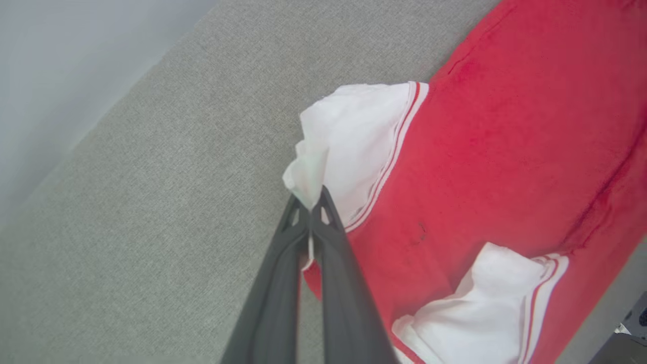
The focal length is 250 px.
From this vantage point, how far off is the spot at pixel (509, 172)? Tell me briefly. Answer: 21.0 cm or so.
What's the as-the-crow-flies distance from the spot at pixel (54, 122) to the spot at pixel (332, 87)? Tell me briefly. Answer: Straight line: 44.5 cm.
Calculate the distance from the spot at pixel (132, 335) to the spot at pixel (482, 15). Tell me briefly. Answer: About 43.7 cm.
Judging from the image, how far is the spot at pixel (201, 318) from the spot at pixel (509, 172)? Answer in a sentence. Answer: The distance is about 29.4 cm.
